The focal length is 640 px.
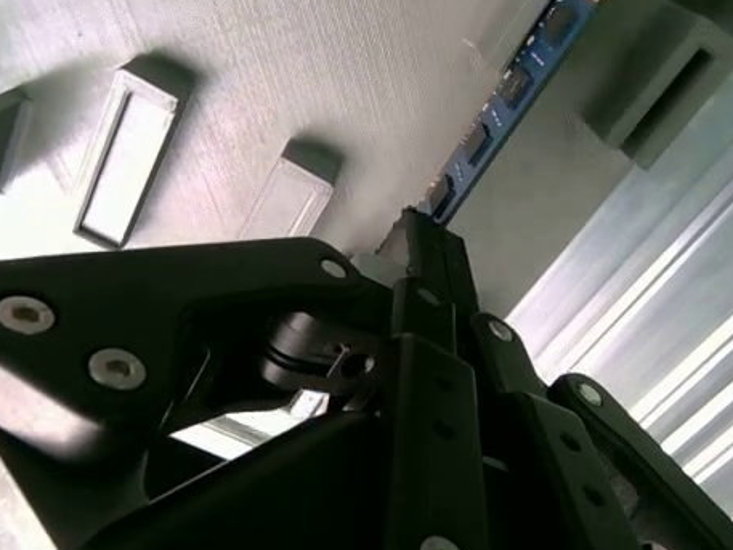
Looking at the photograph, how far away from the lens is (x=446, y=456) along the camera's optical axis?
79 millimetres

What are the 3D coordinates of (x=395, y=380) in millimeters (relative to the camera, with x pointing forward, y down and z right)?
(91, 15, 4)

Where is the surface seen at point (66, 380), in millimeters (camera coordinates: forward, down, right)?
(69, 11, -32)

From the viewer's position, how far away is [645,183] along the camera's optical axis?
0.633 ft

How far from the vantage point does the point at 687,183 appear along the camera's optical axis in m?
0.193

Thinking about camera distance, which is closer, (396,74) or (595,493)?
(595,493)

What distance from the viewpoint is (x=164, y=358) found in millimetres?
78

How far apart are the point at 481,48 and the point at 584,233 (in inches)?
2.79

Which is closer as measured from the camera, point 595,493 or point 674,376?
point 595,493

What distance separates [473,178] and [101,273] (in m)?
0.096

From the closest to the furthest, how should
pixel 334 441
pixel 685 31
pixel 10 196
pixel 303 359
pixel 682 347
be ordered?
pixel 334 441, pixel 303 359, pixel 685 31, pixel 10 196, pixel 682 347

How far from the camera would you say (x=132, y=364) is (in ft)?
0.245

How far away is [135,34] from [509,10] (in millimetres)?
98

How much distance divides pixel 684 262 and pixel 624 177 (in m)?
0.042

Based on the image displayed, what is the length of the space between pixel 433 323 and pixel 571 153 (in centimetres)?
9.5

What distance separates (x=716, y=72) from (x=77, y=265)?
5.60 inches

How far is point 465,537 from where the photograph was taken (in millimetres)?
69

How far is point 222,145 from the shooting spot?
0.187 metres

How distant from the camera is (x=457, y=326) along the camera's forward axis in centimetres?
12.7

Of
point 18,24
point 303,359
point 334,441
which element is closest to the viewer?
point 334,441

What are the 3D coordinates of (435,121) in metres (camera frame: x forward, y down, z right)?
(0.181, -0.043, 0.020)

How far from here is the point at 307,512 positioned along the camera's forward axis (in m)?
0.070

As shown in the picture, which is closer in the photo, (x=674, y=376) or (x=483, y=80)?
(x=483, y=80)
